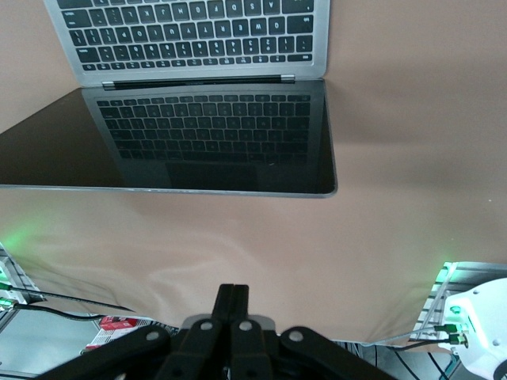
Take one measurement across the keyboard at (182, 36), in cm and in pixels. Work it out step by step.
Physical span ≈ 27.4 cm
Edge pixels: (70, 36), (313, 36)
Span in the image = 313 - 70 = 243 px
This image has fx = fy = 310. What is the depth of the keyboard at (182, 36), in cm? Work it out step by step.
Distance from the camera = focal length × physical span / span in the image = 310 × 27.4 / 243 = 35.0 cm
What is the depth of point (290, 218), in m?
0.469
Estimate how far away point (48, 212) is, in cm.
53.4
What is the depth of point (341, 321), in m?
0.602
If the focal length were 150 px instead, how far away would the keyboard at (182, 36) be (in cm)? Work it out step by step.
Distance from the camera = focal length × physical span / span in the image = 150 × 27.4 / 243 = 16.9 cm
